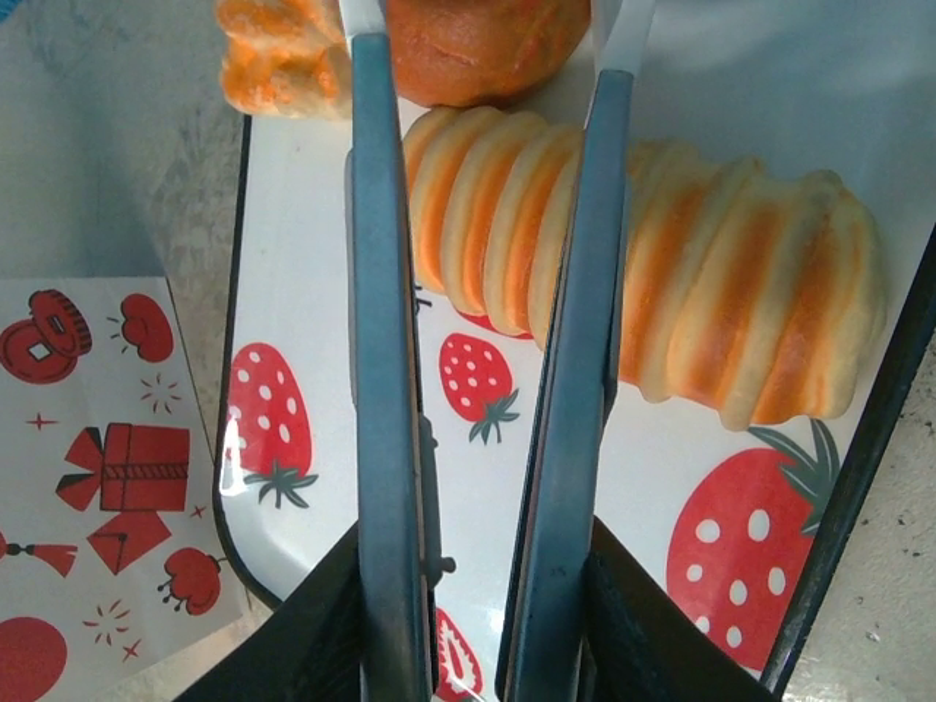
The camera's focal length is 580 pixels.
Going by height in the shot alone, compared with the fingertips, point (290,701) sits lower.
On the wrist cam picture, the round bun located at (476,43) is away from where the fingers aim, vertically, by 7 centimeters up.
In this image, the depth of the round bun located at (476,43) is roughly 16 centimeters.
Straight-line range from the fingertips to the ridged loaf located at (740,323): 8 centimeters.
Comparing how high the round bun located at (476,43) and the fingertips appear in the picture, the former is higher.
